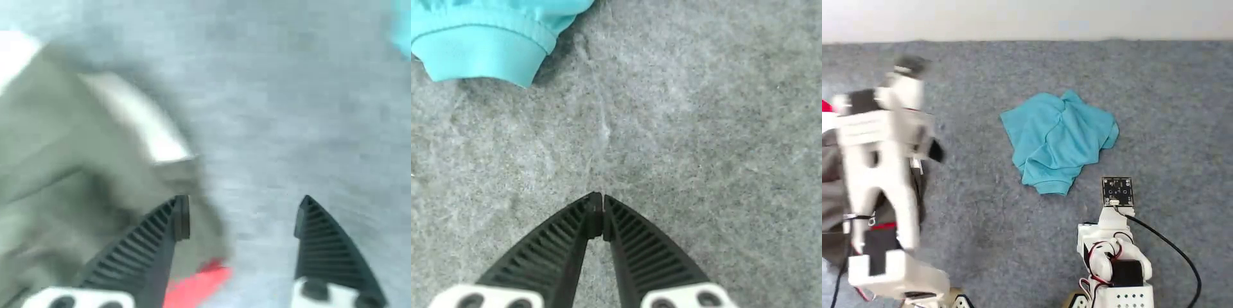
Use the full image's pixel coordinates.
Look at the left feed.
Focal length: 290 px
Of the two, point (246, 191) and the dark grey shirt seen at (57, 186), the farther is point (246, 191).
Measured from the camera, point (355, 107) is 21.2 centimeters away.
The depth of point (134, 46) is 21.0 centimeters.
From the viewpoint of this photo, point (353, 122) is 21.4 centimeters away.
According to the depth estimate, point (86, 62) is 21.5 centimeters from the camera.
